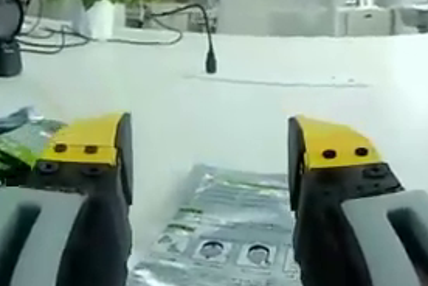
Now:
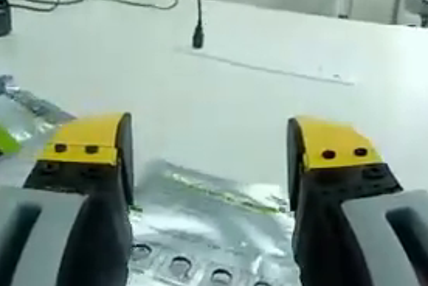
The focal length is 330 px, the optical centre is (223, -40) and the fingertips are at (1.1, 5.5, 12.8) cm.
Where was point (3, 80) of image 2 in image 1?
[26, 111]
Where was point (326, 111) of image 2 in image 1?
[329, 116]
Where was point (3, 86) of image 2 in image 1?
[27, 116]
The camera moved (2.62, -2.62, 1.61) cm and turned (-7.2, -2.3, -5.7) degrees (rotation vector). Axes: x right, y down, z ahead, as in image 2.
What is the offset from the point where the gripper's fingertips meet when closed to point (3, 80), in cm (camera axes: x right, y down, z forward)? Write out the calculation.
Match in image 1: (26, 111)
Lens distortion: too large to triangulate
Estimated depth ≈ 25.4 cm
Right of the camera ≈ -21.5 cm
Down from the camera ≈ 11.7 cm
From the fingertips = (right, down, depth) - fingertips = (-21.5, 11.7, 25.4) - (1.1, 5.5, 12.8) = (-22.6, 6.2, 12.6) cm
If I closed now, would that point be between the fingertips? no
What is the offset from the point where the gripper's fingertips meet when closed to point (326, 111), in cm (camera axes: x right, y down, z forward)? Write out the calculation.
Match in image 1: (329, 116)
Lens distortion: too large to triangulate
Estimated depth ≈ 32.5 cm
Right of the camera ≈ 11.3 cm
Down from the camera ≈ 16.6 cm
From the fingertips = (right, down, depth) - fingertips = (11.3, 16.6, 32.5) - (1.1, 5.5, 12.8) = (10.2, 11.1, 19.7) cm
If I closed now, would that point be between the fingertips? no
